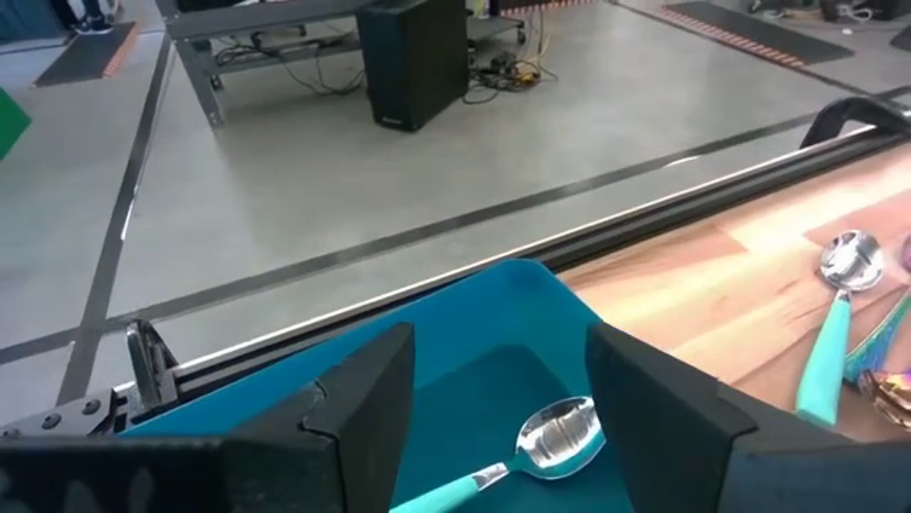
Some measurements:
Question: Is it true that the blue-handled utensil near (851,254) is anywhere but the left half of the image?
Answer: yes

Question: To make space for a caption beside the blue-handled utensil near (851,254), away from the teal-handled spoon near (561,436), should the image be padded on the right or left edge?
Answer: right

Question: In which direction, left or right, would the teal handle near (820,382) travel across the frame if it were taken away from the middle?
Answer: right

Question: If the teal handle near (820,382) and the teal-handled spoon near (561,436) were swept leftward together in the camera's view, which of the teal-handled spoon near (561,436) or the teal handle near (820,382) would be at the back, liable to be bumped from behind?
Answer: the teal handle

